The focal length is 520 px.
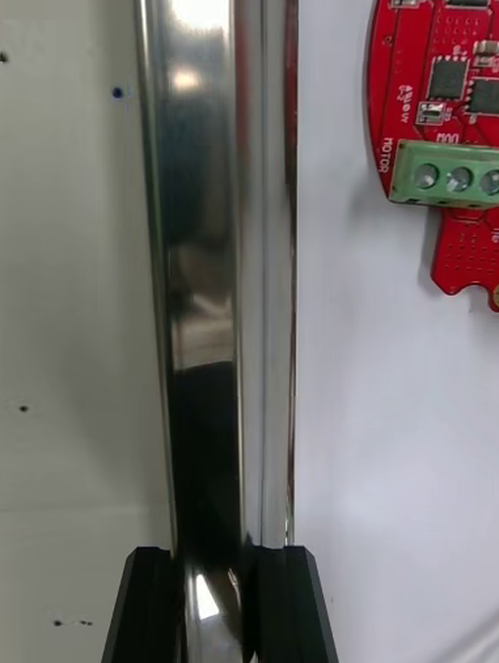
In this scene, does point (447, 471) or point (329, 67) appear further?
point (447, 471)

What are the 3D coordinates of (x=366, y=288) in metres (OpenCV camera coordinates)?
(0.022, -0.008, 0.101)

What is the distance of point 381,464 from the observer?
117 millimetres

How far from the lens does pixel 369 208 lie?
9.5cm

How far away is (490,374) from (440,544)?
4.6 centimetres

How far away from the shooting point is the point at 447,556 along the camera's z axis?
0.428ft

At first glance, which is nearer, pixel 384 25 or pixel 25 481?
pixel 384 25

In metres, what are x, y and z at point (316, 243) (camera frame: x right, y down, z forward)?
(0.012, -0.016, 0.097)

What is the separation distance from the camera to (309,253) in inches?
3.83

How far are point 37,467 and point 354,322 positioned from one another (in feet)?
0.237

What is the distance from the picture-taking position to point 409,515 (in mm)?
124

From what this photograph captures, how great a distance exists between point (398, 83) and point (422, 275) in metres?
0.035

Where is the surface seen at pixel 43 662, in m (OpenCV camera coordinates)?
(-0.052, 0.083, 0.129)

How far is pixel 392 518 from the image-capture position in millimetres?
124

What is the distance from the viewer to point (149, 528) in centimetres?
11.6

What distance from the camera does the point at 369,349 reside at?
0.106m

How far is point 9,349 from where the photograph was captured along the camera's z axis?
0.318ft

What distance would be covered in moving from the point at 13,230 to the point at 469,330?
9.0 centimetres

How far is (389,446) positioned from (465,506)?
2.7 centimetres

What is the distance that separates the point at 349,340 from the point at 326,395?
0.013 m

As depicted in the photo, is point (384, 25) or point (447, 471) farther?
point (447, 471)
